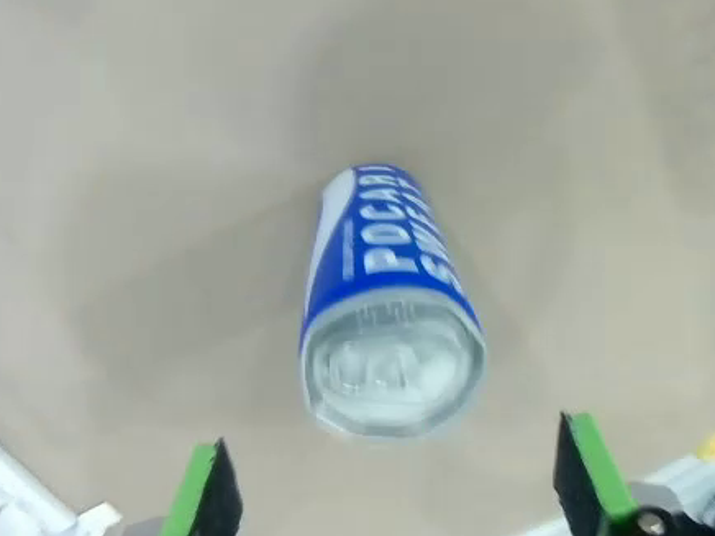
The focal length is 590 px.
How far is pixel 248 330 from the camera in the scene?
0.302 meters

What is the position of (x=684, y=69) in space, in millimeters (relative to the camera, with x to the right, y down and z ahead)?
(157, -95, 246)

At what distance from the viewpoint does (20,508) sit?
35.2 centimetres

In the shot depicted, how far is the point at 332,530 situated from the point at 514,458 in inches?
5.07

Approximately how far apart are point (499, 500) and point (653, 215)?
0.206 metres

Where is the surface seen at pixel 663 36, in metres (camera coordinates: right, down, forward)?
(0.143, -0.108, 0.239)

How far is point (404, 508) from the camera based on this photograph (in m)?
0.362

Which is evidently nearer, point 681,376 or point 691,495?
point 681,376

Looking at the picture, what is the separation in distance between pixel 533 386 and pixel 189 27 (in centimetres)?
25.8

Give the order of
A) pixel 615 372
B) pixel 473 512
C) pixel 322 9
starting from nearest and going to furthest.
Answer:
pixel 322 9
pixel 615 372
pixel 473 512

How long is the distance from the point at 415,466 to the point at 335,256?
8.29 inches

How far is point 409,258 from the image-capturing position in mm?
169

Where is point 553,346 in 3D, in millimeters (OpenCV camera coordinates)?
(107, 43, 311)

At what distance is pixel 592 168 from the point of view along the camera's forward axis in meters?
0.268

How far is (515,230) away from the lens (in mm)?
282

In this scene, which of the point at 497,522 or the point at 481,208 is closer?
the point at 481,208

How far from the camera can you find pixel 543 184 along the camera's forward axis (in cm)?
27.1

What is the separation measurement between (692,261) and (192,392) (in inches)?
11.28

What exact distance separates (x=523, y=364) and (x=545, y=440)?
6.2 cm

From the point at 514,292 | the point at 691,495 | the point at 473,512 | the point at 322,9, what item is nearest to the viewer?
the point at 322,9

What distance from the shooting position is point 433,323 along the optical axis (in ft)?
0.503

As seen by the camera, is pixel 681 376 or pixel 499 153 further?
pixel 681 376

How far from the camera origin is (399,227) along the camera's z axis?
0.189 meters
